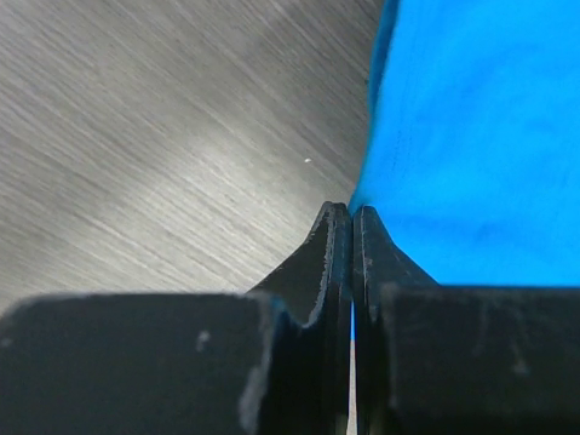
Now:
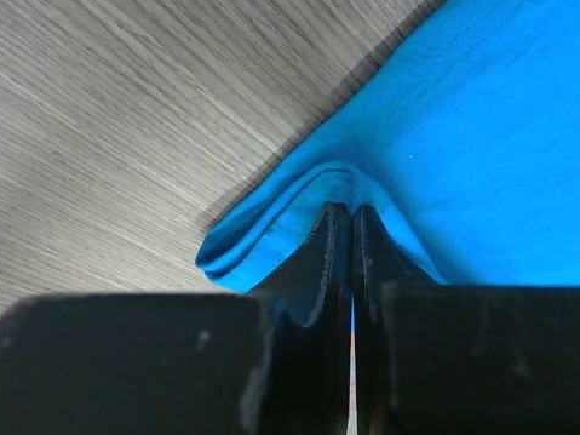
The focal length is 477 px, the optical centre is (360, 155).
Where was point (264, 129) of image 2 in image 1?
[301, 22]
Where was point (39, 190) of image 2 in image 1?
[162, 72]
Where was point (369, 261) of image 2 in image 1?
on the gripper
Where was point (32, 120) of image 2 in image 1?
[166, 15]
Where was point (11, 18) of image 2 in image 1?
out of view
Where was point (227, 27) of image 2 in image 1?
out of view
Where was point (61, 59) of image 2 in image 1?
out of view
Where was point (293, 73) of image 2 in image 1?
out of view
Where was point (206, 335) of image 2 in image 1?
on the gripper
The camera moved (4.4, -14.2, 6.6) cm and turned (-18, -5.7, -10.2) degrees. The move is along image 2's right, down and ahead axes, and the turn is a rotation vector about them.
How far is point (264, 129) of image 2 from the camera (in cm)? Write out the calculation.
Match in image 1: (301, 22)
Lens distortion: small
Without the rotation = (301, 22) rotated by (18, 5.7, 10.2) degrees = (386, -165)
Parallax in y = -165 - 129 = -294 px
Pixels from centre = -165 - 155 = -320 px
Depth = (focal length * move down - pixels from centre * move ahead) / parallax = (477 * (-14.2) - (-320) * 6.6) / (-294) = (-6773.4 - (-2112)) / (-294) = -4661.4 / (-294) = 15.9 cm
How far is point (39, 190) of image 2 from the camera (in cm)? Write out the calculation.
Match in image 1: (162, 72)
Lens distortion: small
Without the rotation = (162, 72) rotated by (18, 5.7, 10.2) degrees = (228, -125)
Parallax in y = -125 - 190 = -315 px
Pixels from centre = -125 - 155 = -280 px
Depth = (focal length * move down - pixels from centre * move ahead) / parallax = (477 * (-14.2) - (-280) * 6.6) / (-315) = (-6773.4 - (-1848)) / (-315) = -4925.4 / (-315) = 15.6 cm
